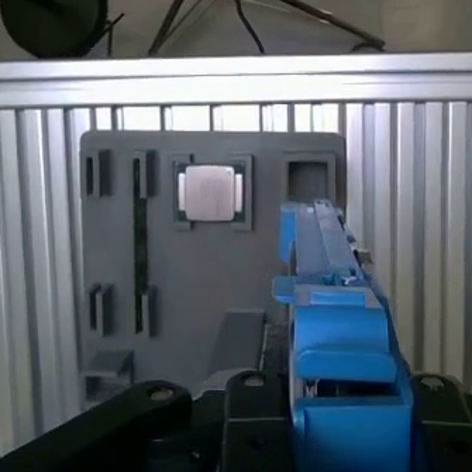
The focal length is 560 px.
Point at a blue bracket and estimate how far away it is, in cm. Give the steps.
Position in the image: (351, 392)
Endpoints: (290, 355), (396, 341)
Apparent span = √((396 − 290)² + (355 − 341)²) = 107 px
Actual span ≈ 2.2 cm
Depth = focal length × actual span / apparent span = 560 × 2.2 / 107 = 11.5 cm
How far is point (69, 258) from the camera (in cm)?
44.6
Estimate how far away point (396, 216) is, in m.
0.44
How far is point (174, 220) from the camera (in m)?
0.43
